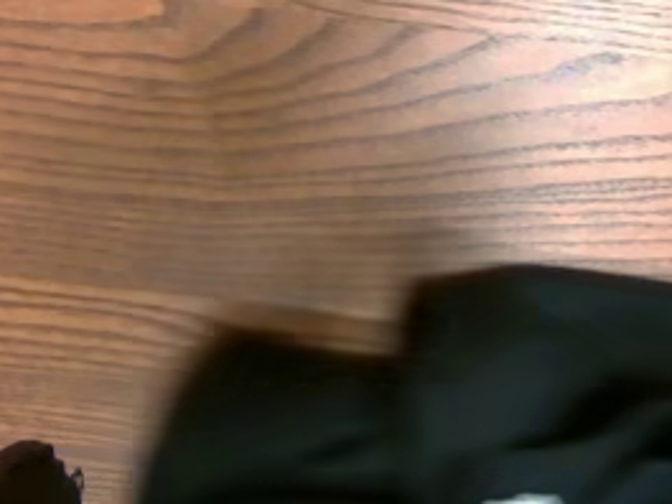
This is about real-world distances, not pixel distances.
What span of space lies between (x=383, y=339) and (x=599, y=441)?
10.2 cm

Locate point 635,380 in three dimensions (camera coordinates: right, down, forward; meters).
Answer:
(0.128, 0.055, 0.343)

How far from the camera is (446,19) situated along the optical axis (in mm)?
329

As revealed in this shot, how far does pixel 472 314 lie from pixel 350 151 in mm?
86

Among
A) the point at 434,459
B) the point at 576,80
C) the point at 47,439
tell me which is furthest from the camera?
the point at 47,439

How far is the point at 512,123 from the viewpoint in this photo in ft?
1.097

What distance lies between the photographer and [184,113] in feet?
1.138

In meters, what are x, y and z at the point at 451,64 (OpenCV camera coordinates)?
(0.048, -0.077, 0.332)

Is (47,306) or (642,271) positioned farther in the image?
(47,306)

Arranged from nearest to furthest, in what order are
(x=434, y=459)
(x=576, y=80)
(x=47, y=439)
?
1. (x=576, y=80)
2. (x=434, y=459)
3. (x=47, y=439)

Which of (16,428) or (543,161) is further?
(16,428)

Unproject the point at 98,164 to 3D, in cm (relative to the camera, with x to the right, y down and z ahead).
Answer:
(-9.6, -3.7, 35.5)

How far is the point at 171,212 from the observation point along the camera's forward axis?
1.168 feet

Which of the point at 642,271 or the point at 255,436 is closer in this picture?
the point at 642,271

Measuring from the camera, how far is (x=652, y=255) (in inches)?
13.40

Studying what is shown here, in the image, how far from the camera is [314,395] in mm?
364

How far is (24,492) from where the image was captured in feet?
0.308

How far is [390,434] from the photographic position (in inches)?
14.09

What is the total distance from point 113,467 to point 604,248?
233 mm

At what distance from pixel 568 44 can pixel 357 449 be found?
193mm

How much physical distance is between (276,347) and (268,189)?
0.068m

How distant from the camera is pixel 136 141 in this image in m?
0.351

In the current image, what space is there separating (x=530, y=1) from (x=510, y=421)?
175mm
